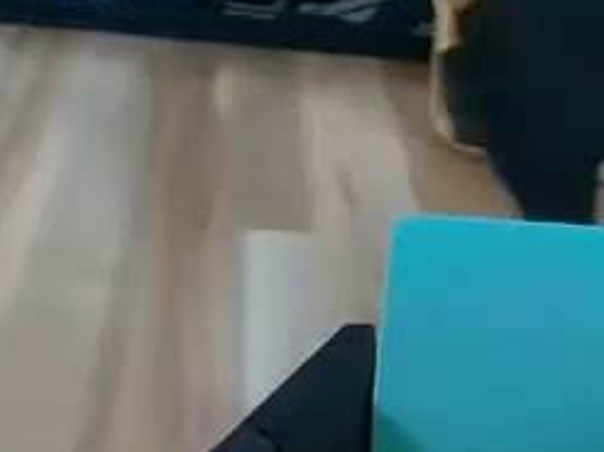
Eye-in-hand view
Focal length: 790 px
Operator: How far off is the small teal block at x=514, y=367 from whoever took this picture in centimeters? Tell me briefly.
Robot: Approximately 8.3 centimetres.
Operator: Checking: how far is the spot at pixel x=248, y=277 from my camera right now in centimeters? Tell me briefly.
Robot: I'd estimate 34.3 centimetres.
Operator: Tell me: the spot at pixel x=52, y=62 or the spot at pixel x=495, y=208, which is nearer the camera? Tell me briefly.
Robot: It's the spot at pixel x=495, y=208.
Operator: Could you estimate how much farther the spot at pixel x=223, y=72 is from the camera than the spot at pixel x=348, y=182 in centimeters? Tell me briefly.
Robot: Close to 8.8 centimetres.
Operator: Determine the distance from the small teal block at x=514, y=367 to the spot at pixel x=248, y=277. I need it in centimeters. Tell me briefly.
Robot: It comes to 26.5 centimetres.
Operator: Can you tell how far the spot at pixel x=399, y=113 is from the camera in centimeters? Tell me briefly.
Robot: About 48.1 centimetres.
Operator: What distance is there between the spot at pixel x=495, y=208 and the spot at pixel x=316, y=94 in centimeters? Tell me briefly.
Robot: roughly 14.3 centimetres
